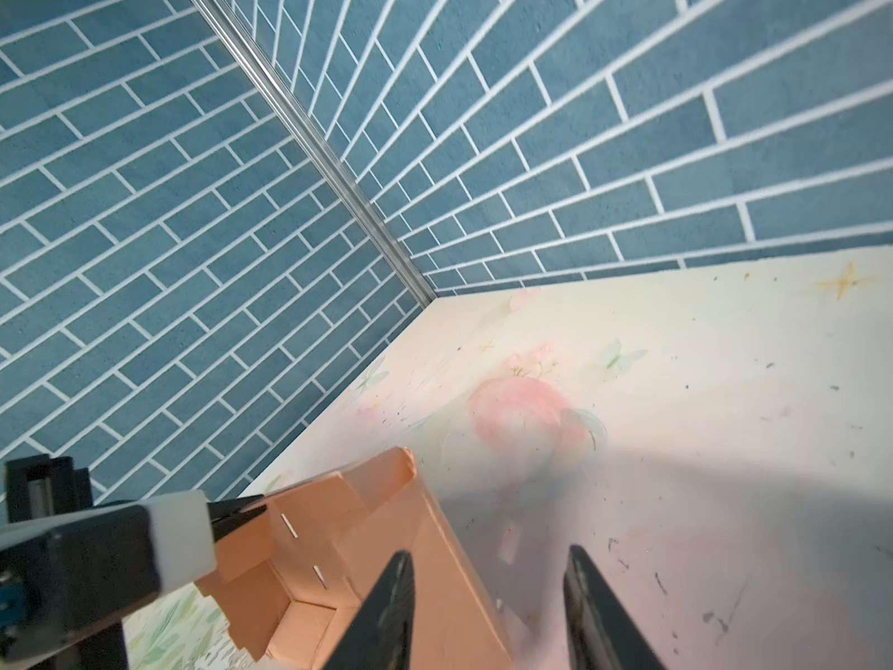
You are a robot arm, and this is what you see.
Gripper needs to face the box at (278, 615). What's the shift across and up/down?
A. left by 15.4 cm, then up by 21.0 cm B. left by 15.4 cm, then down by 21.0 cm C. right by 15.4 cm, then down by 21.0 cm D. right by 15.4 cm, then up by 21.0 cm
B
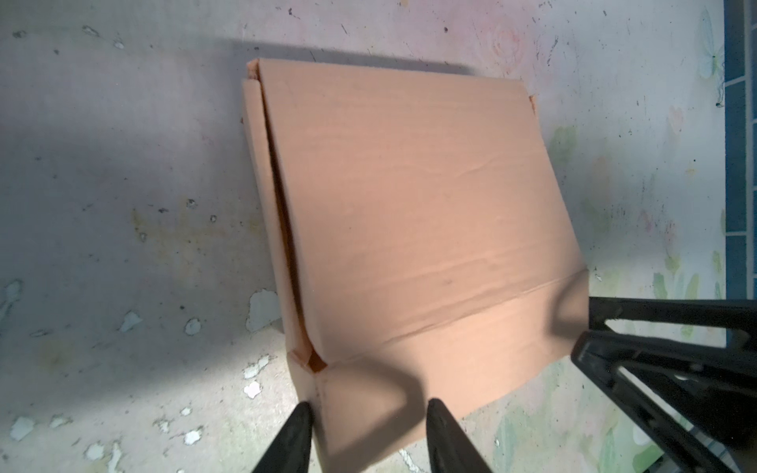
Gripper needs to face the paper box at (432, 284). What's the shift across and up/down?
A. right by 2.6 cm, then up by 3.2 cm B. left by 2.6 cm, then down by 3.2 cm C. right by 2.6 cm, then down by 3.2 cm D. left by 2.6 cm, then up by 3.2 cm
A
